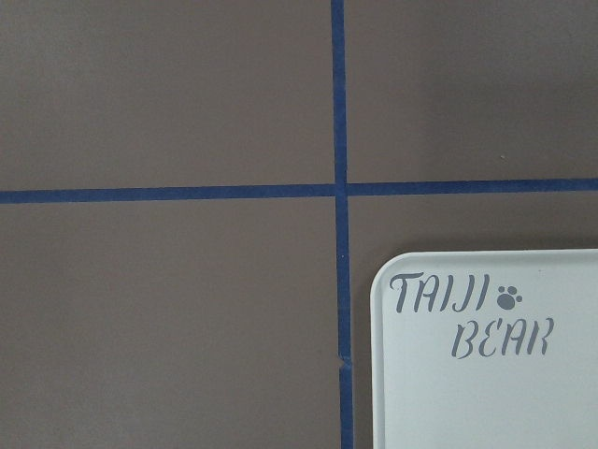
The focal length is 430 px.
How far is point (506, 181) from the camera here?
344 millimetres

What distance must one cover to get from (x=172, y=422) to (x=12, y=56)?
1.040 ft

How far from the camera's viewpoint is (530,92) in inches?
13.50

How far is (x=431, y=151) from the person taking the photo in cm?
34.3

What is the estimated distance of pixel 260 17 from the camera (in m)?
0.34

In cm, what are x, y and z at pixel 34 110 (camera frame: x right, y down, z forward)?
(-21.0, -9.2, 34.3)

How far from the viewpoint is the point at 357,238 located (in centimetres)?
34.4

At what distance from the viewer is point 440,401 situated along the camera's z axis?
34.2cm

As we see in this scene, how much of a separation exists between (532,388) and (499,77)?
24.7cm

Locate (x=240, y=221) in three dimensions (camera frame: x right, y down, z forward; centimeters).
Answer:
(-4.7, -0.5, 34.4)

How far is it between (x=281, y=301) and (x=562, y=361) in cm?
22.7

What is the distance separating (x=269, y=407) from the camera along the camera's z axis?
0.35 metres

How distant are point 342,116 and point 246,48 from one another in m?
0.09

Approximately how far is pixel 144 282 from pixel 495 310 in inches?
10.96

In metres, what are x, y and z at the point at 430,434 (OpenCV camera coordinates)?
(0.103, 0.164, 0.342)

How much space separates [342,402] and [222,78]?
0.27 m

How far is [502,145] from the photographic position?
343 millimetres

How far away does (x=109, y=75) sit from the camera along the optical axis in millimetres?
342
